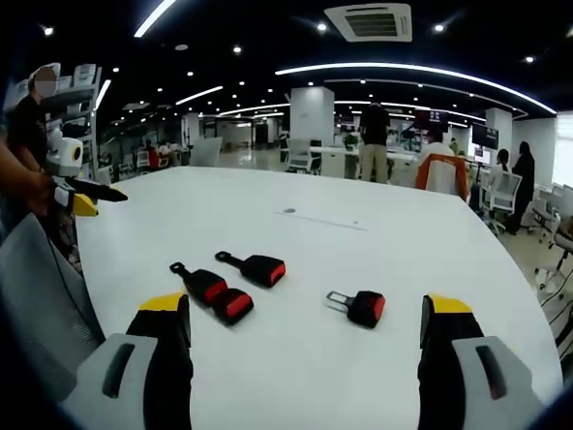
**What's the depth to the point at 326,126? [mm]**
4902 mm.

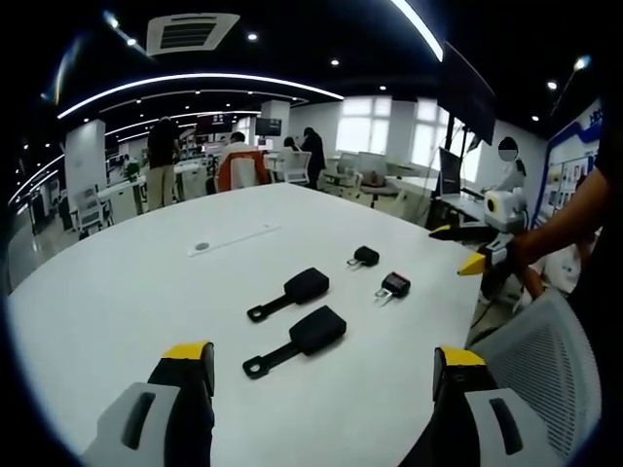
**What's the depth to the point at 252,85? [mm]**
3690 mm.

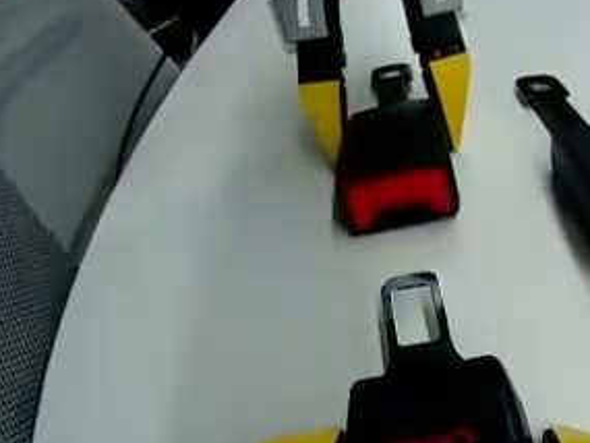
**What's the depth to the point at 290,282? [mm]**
184 mm.

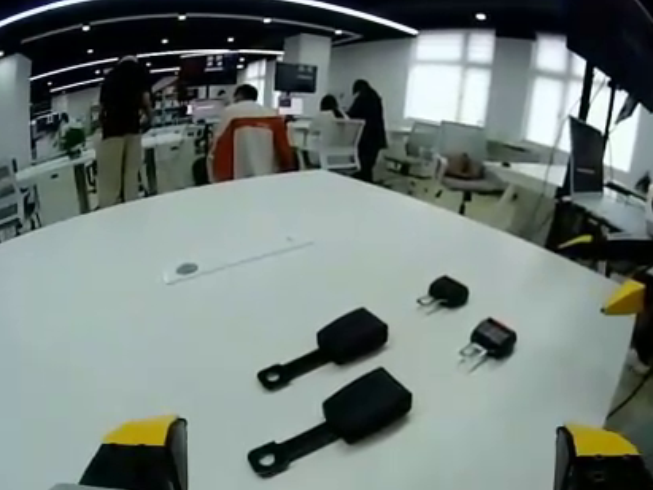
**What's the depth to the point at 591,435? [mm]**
72 mm.

